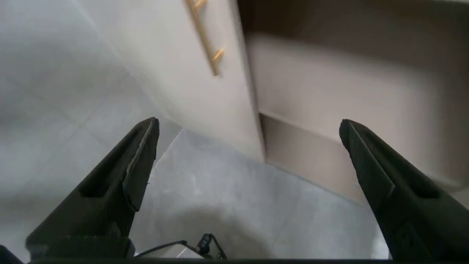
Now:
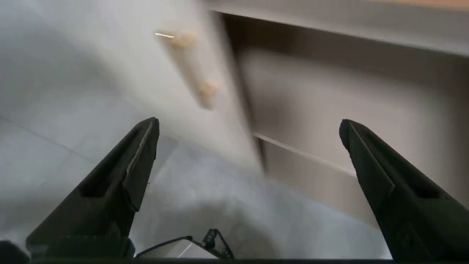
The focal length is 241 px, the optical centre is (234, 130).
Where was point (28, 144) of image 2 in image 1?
[43, 115]
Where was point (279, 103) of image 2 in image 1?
[282, 84]
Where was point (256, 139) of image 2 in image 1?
[258, 117]
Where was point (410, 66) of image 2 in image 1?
[403, 51]
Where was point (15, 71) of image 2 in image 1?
[37, 43]
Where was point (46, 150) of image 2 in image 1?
[59, 124]
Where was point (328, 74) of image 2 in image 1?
[328, 58]
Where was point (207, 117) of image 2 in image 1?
[214, 92]
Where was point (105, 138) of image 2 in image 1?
[113, 118]
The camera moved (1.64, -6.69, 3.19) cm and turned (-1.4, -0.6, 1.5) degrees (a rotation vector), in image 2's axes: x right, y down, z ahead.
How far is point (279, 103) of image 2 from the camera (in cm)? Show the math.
Match in image 1: (282, 84)
Lens distortion: small
Without the rotation = (282, 84) rotated by (1.4, 0.6, -1.5) degrees = (284, 76)
Disparity in y = 76 - 103 = -27 px
Pixels from centre = 76 - 130 = -54 px
Depth = (focal length * move down - pixels from centre * move ahead) / disparity = (241 * (-6.69) - (-54) * 3.19) / (-27) = (-1612.29 - (-172.26)) / (-27) = -1440.03 / (-27) = 53.3 cm
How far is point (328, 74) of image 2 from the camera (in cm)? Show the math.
Match in image 1: (328, 58)
Lens distortion: small
Without the rotation = (328, 58) rotated by (1.4, 0.6, -1.5) degrees = (330, 49)
Disparity in y = 49 - 74 = -25 px
Pixels from centre = 49 - 130 = -81 px
Depth = (focal length * move down - pixels from centre * move ahead) / disparity = (241 * (-6.69) - (-81) * 3.19) / (-25) = (-1612.29 - (-258.39)) / (-25) = -1353.9 / (-25) = 54.2 cm
